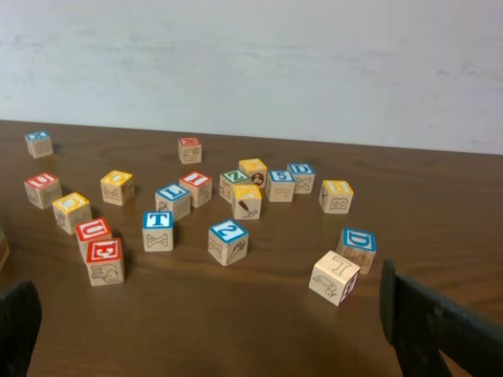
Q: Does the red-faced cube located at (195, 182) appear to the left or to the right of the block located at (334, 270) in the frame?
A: Left
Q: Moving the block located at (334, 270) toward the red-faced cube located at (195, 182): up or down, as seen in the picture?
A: Up
